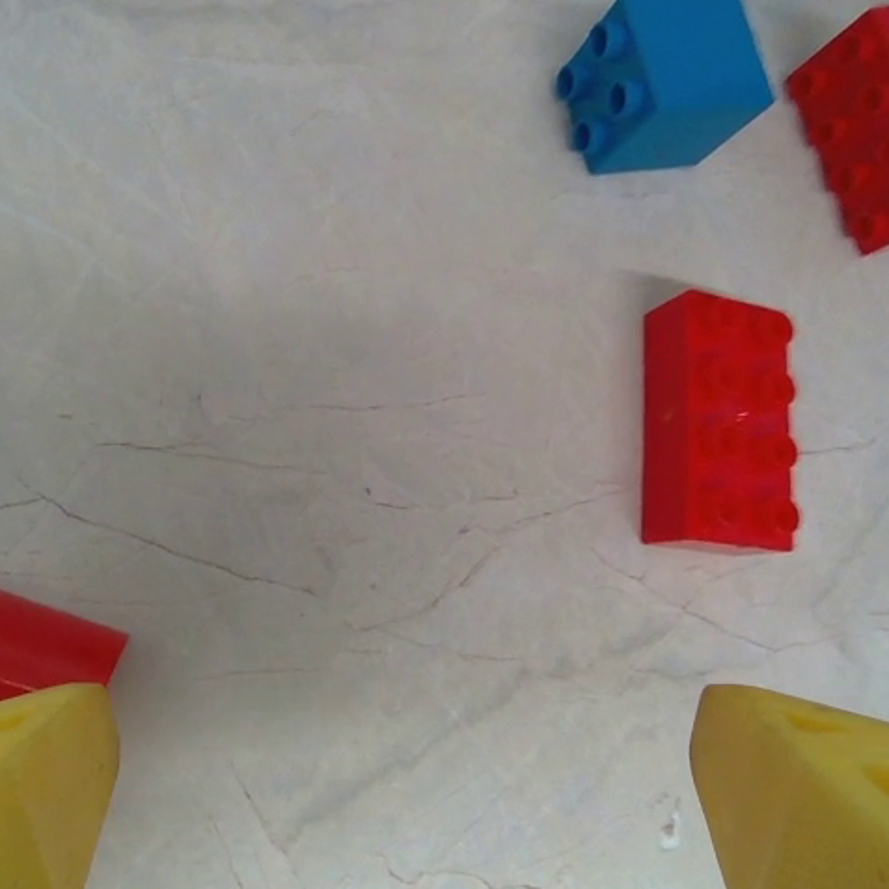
From the camera's viewpoint, would 'go left of the red lego at [880, 110]' be a good hint for finding the blue lego at [664, 79]?
=> yes
If I want to set a napkin beside the blue lego at [664, 79] on the side away from the red lego at [880, 110], which side of the blue lego at [664, 79] is that in the image, left or right?
=> left
